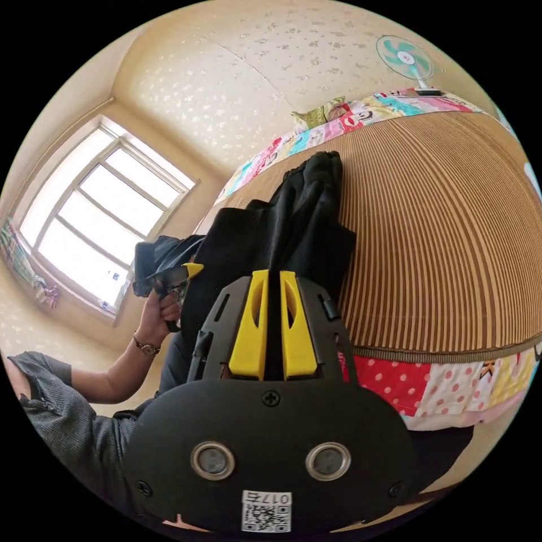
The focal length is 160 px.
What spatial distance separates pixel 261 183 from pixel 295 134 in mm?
686

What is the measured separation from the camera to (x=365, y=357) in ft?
0.52

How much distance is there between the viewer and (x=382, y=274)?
19.1 centimetres

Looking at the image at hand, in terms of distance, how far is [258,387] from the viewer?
0.05 meters

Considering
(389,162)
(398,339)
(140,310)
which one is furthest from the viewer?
(140,310)

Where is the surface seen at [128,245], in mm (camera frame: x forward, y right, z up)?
(1309, -1521, 337)

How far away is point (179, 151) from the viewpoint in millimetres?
1406

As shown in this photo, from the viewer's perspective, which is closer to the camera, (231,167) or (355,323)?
(355,323)

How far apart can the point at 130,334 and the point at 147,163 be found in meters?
1.99

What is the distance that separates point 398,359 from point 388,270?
119mm

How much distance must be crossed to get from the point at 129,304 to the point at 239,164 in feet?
6.16

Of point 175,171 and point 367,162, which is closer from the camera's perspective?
point 367,162

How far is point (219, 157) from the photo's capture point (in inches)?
58.98

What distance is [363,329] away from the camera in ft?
0.58

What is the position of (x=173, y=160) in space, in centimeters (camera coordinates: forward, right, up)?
(138.1, -113.0, 136.4)

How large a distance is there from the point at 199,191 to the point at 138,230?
32.92 inches

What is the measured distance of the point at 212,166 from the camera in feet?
5.37

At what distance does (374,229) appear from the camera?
23.0 centimetres

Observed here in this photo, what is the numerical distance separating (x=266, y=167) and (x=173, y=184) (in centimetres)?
147.2

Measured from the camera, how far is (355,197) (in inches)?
11.34

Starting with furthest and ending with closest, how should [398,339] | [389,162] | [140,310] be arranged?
[140,310]
[389,162]
[398,339]

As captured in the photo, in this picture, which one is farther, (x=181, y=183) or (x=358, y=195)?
(x=181, y=183)

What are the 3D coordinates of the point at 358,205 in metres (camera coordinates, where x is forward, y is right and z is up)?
(0.272, 0.180, 0.141)
